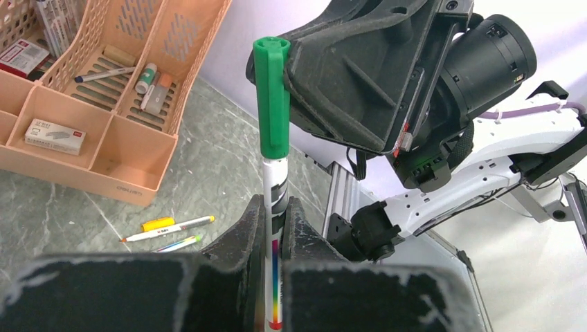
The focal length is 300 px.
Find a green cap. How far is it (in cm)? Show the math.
Location: (270, 48)
Edges: (272, 37), (272, 158)
Span in the image = 158 - 37 = 121 px
Physical span ≈ 4.1 cm
Depth = focal length × physical span / span in the image = 300 × 4.1 / 121 = 10.2 cm
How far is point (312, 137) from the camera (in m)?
0.79
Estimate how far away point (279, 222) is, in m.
0.12
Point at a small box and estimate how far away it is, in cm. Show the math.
Location: (48, 135)
Edges: (51, 148), (58, 124)
Span in the image = √((58 - 51)² + (148 - 124)²) = 25 px
Physical span ≈ 3.2 cm
Depth = focal length × physical span / span in the image = 300 × 3.2 / 25 = 38.4 cm
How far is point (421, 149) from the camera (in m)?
0.28
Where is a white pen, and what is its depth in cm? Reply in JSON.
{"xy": [88, 77], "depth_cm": 48.3}
